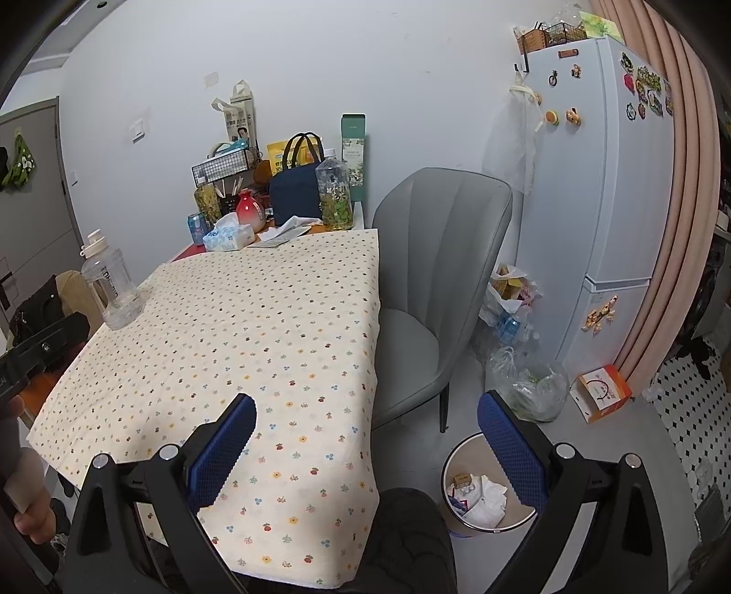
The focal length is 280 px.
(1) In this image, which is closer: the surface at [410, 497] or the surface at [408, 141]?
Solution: the surface at [410, 497]
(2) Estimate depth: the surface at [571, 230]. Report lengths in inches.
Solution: 30.9 inches
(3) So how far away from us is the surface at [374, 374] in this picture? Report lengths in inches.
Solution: 14.8 inches
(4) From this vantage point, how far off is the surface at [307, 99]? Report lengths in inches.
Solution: 34.0 inches
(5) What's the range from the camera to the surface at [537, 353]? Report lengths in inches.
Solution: 42.8 inches
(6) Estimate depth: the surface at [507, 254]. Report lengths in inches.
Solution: 48.6 inches
